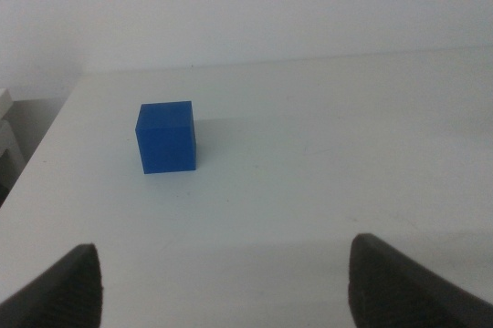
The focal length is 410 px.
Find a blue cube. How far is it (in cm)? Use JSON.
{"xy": [164, 128], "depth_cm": 36.7}
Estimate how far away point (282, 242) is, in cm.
31.2
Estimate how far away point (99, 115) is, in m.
0.52
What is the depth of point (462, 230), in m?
0.31
